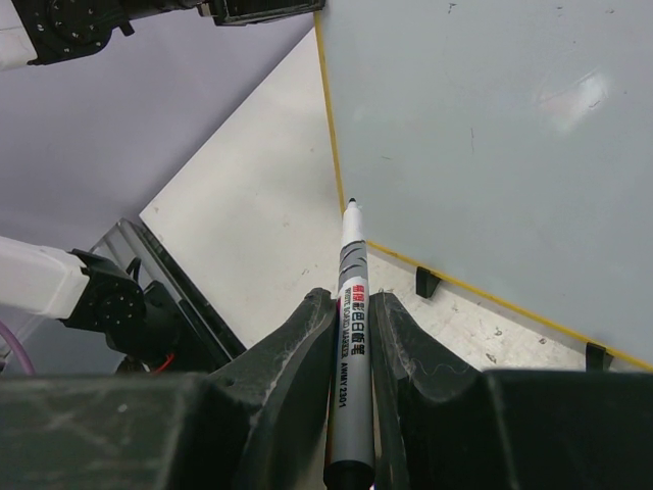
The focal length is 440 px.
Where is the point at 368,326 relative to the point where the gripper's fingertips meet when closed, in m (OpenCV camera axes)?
(0.003, 0.005, -0.026)

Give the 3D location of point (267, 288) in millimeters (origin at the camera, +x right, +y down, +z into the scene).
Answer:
(-69, 52, 538)

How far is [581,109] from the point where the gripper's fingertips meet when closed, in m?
0.200

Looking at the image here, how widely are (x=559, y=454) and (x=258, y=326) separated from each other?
503 mm

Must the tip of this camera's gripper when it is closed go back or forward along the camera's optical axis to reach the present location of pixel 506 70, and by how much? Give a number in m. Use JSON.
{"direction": "forward", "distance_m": 0.125}

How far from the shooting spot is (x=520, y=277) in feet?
1.113

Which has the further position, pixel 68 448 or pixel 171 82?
pixel 171 82

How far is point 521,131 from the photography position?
284 millimetres

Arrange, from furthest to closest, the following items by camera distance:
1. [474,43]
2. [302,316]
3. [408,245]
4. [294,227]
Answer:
[294,227]
[408,245]
[474,43]
[302,316]

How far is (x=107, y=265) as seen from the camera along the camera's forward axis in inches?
19.37

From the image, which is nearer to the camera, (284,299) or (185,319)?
(284,299)

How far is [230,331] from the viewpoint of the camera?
0.534 metres

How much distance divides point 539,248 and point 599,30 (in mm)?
149

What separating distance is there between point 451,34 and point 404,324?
254 millimetres

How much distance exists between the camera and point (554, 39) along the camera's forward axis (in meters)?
0.244

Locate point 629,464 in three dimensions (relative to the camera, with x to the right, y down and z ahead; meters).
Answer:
(0.019, 0.014, 0.027)

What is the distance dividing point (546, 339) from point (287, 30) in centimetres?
67.5

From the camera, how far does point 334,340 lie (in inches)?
4.68

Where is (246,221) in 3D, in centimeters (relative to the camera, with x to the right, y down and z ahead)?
(-10.8, -3.3, 61.5)

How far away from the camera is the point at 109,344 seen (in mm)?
499

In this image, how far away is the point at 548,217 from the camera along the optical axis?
29.8 centimetres

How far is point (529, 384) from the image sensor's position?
1.21 inches

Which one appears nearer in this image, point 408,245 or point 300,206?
point 408,245

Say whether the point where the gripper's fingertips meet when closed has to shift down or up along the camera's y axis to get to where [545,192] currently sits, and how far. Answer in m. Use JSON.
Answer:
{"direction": "up", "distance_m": 0.054}

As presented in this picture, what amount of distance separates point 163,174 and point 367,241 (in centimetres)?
45.6

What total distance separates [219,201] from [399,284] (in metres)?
0.333

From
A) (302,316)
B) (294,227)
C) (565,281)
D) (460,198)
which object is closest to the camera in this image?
(302,316)
